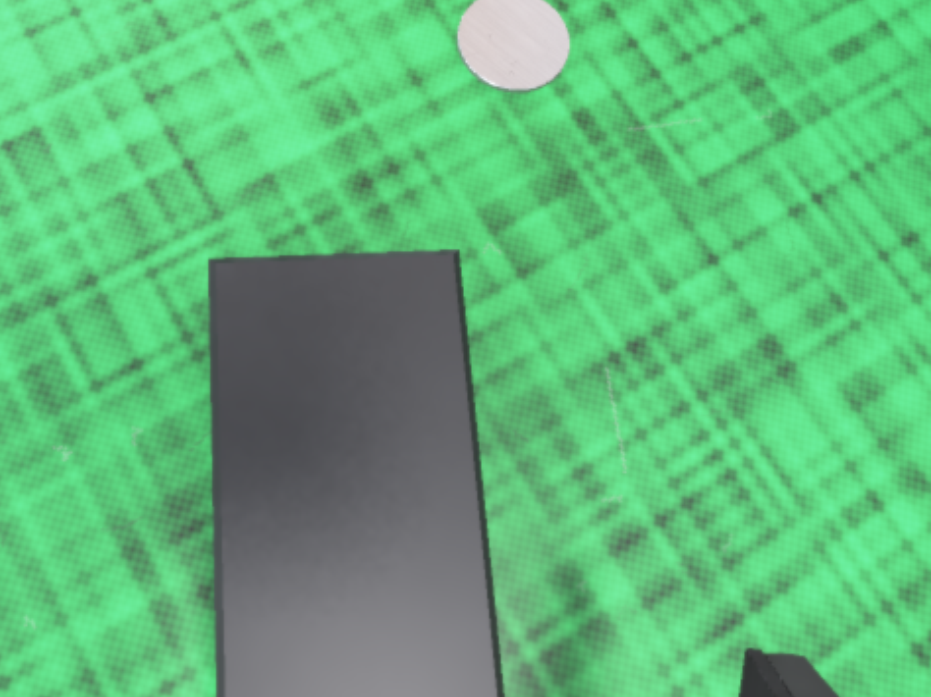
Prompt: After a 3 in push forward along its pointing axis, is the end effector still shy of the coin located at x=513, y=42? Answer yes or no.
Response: yes

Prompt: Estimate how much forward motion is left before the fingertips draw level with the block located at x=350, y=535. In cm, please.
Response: 2.4

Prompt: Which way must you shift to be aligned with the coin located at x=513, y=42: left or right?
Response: right

